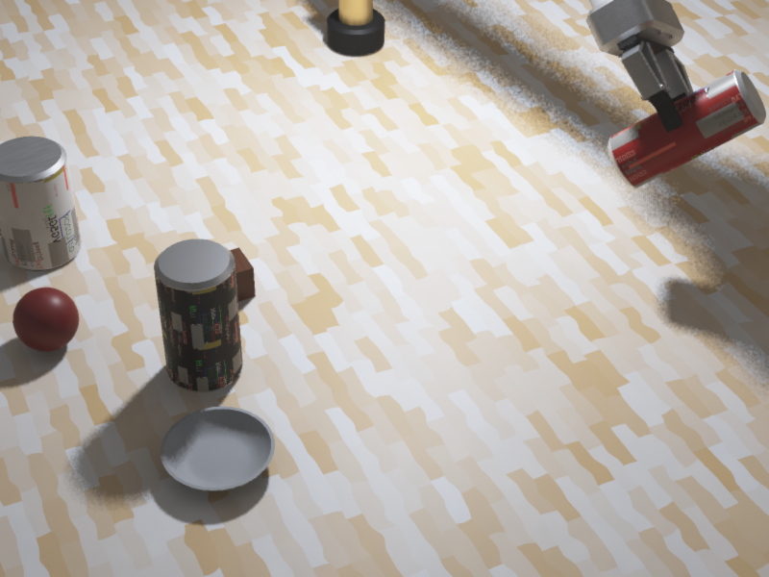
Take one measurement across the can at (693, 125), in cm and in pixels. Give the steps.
Physical span ~ 13.8 cm
Endpoints: (614, 167), (757, 92)
Apparent span = sqrt((757 - 614)**2 + (167 - 92)**2) = 161 px
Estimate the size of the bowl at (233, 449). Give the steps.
Physical span ~ 9.1 cm
Endpoints: (161, 449), (274, 449)
Apparent span = 274 - 161 = 113 px
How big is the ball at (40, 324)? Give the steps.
Physical span ~ 5.5 cm
Endpoints: (23, 342), (68, 296)
Apparent span = sqrt((68 - 23)**2 + (342 - 296)**2) = 64 px
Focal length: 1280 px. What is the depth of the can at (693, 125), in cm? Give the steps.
Distance = focal length * physical span / apparent span = 1280 * 13.8 / 161 = 109.7 cm
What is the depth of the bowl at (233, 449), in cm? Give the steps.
Distance = focal length * physical span / apparent span = 1280 * 9.1 / 113 = 103.1 cm
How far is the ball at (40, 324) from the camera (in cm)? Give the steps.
Distance = focal length * physical span / apparent span = 1280 * 5.5 / 64 = 110.0 cm
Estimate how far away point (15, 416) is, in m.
1.079
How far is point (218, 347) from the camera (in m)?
1.074
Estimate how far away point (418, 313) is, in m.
1.189
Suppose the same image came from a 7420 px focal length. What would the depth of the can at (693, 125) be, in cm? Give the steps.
Distance = focal length * physical span / apparent span = 7420 * 13.8 / 161 = 636.0 cm
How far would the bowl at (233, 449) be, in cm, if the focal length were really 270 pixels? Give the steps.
Distance = focal length * physical span / apparent span = 270 * 9.1 / 113 = 21.7 cm
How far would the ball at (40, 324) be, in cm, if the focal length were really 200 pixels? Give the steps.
Distance = focal length * physical span / apparent span = 200 * 5.5 / 64 = 17.2 cm
